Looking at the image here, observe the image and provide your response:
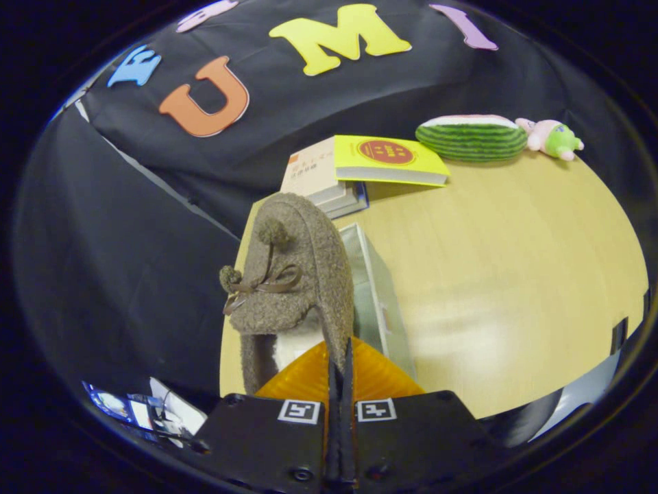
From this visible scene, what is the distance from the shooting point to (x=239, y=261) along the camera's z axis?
0.631 meters

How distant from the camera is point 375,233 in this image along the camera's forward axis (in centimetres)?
47.9

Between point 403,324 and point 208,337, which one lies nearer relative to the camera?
point 403,324

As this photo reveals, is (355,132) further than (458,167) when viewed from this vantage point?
Yes

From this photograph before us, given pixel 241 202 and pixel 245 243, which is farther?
pixel 241 202

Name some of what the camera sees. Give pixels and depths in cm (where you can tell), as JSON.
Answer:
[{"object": "fuzzy grey-brown slipper", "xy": [297, 274]}, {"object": "watermelon plush", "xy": [471, 137], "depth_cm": 37.1}, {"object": "wooden table", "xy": [509, 274], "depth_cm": 28.2}, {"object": "clear storage box", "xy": [375, 295]}, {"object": "small pink-and-green plush toy", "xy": [550, 137]}]

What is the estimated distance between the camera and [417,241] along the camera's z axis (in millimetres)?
417

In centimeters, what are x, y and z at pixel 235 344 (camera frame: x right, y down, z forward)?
(-23.8, 27.8, 46.8)

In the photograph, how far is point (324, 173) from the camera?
1.645 feet

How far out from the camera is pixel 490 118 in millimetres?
332

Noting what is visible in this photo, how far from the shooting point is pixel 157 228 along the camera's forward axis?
2.212ft

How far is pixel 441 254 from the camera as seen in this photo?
1.232 feet

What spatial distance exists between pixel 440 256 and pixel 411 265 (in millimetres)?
59

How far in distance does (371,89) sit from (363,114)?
0.107 m

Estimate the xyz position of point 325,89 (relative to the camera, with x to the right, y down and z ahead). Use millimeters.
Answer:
(-18, -543, 495)

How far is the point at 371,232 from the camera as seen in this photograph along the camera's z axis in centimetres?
48.5

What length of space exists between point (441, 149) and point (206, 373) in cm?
123.0

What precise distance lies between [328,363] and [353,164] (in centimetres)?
42.8
